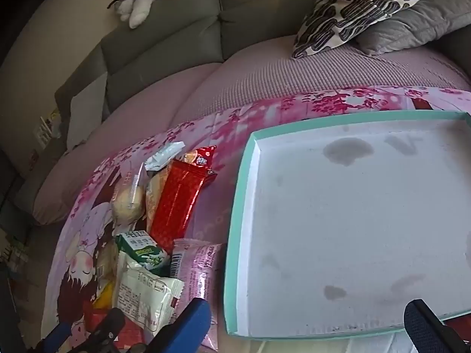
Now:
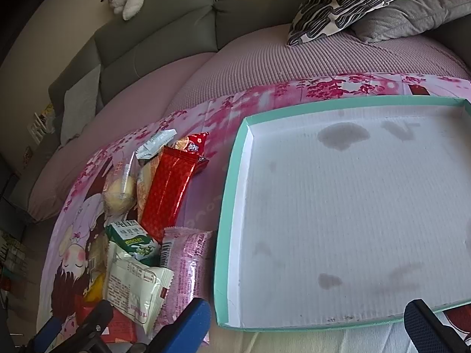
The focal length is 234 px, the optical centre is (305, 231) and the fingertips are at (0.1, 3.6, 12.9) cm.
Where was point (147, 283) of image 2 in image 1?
[157, 292]
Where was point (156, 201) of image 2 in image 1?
[165, 212]
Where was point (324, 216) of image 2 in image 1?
[330, 230]
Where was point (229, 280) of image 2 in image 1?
[238, 291]
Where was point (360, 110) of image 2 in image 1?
[364, 125]
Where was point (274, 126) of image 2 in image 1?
[280, 141]
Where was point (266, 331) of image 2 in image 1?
[273, 340]
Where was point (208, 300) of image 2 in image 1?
[217, 309]
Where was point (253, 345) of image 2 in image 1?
out of view
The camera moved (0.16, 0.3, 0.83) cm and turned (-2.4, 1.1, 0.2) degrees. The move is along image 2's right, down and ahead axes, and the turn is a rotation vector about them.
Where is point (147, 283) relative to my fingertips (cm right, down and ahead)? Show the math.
Same point in image 1: (157, 292)
Lens distortion: too large to triangulate
Depth by eye ≈ 15.6 cm
Right of the camera ≈ -13.0 cm
Down from the camera ≈ 4.2 cm
From the fingertips = (right, down, depth) - fingertips = (-13.0, 4.2, 15.6) - (0.1, 3.6, 12.9) = (-13.1, 0.6, 2.7) cm
If I closed now, would that point be between the fingertips? no
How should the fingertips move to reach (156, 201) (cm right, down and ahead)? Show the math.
Same point in image 1: (165, 212)
Lens distortion: too large to triangulate
Depth by eye ≈ 22.0 cm
Right of the camera ≈ -16.6 cm
Down from the camera ≈ -3.4 cm
From the fingertips = (right, down, depth) - fingertips = (-16.6, -3.4, 22.0) - (0.1, 3.6, 12.9) = (-16.7, -7.0, 9.1) cm
If I closed now, would that point be between the fingertips? no
